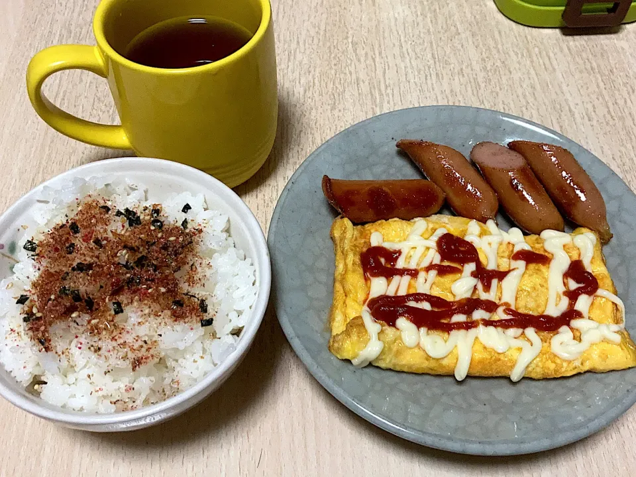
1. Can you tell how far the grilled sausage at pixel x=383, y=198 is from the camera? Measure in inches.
about 15 inches
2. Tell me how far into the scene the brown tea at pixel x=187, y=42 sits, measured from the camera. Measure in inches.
about 15 inches
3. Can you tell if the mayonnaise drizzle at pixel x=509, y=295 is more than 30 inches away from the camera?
no
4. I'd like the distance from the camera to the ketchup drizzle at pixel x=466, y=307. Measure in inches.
about 14 inches
